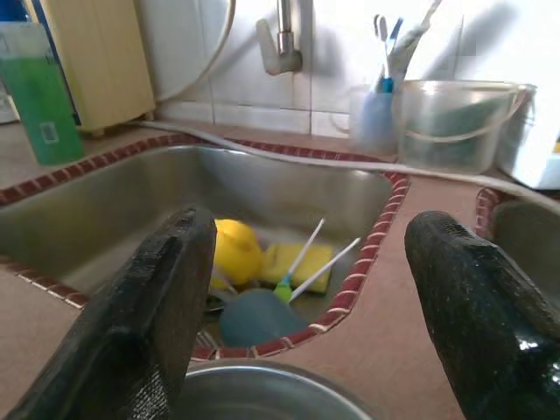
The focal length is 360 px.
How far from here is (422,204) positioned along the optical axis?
0.34 m

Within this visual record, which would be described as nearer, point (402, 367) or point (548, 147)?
point (402, 367)

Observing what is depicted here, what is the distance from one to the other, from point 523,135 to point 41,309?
0.44 m

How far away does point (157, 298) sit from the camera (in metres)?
0.06

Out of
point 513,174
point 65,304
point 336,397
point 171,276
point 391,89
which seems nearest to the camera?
point 171,276

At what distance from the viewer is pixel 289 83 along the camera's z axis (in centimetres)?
54.1

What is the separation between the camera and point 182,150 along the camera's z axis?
1.864 ft

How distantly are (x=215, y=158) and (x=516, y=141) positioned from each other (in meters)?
0.39

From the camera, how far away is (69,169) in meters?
0.47

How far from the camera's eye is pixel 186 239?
0.08 m

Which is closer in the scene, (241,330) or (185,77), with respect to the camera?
(241,330)

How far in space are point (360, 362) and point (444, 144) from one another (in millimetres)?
257

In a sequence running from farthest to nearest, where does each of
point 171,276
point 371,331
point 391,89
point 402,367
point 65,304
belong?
point 391,89, point 65,304, point 371,331, point 402,367, point 171,276

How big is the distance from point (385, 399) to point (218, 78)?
55.3cm

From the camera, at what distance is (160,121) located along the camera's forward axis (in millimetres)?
666

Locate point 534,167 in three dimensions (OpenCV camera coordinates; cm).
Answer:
(25.1, -3.6, 34.5)

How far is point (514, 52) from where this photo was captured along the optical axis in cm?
39.4

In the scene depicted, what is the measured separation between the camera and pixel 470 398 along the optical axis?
0.07 m

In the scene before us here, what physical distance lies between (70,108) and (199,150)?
185 mm

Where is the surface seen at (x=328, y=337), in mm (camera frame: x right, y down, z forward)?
(28, 75, 199)

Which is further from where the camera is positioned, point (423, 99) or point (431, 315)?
point (423, 99)

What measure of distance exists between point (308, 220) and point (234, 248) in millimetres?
134

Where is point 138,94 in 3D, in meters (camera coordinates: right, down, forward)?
(-0.249, -0.193, 0.619)
